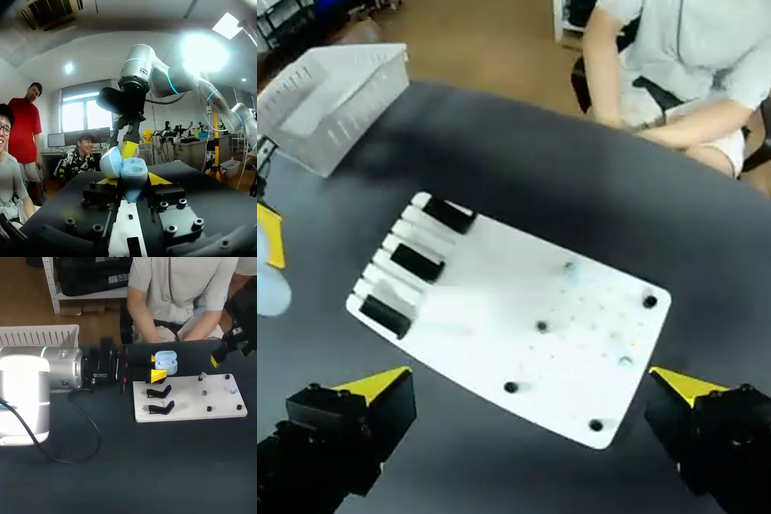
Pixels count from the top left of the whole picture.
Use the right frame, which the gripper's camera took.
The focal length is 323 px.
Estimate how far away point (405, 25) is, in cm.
196.6
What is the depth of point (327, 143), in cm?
35.5
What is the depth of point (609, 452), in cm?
24.4
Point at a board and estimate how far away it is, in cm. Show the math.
Location: (515, 310)
Opposite edges: (472, 391), (539, 238)
Size in pixels = sqrt((539 - 472)^2 + (391 - 238)^2) = 167 px
Real size ≈ 15.9 cm
Depth = focal length * real size / size in pixels = 323 * 15.9 / 167 = 30.8 cm
